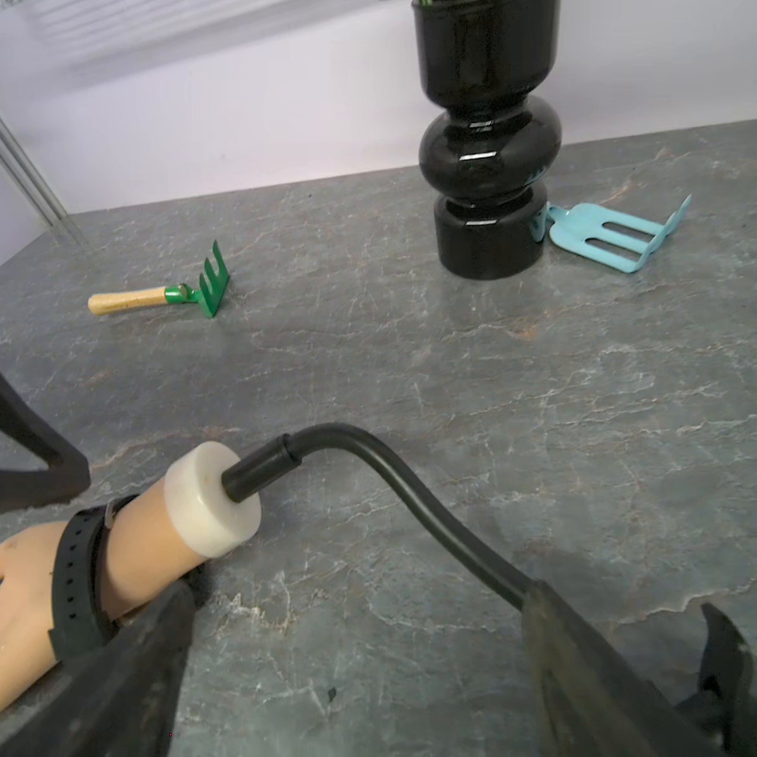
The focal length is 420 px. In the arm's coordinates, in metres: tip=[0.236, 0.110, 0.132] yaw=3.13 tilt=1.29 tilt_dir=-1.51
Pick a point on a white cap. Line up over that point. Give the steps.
White cap: pixel (217, 524)
Where the gripper would land: (428, 724)
Gap right in the picture ≈ -0.077 m
Gap up in the picture ≈ 0.057 m
Picture right, in the arm's axes = (cos(yaw), sin(yaw)) = (cos(3.13), sin(3.13)) = (-1.000, 0.012)
Picture up, in the arm's axes = (-sin(yaw), cos(yaw)) = (-0.012, -1.000)
Move = gap right × picture right + gap up × picture up = -0.077 × (-1.000, 0.012) + 0.057 × (-0.012, -1.000) = (0.076, -0.058) m
Goal = tip + move = (0.236, 0.110) + (0.076, -0.058) = (0.312, 0.052) m
Length of the move = √(0.076² + (-0.058)²) = 0.096 m
Lined up before moving (within 0.02 m)? 0.096 ≥ 0.02, so no
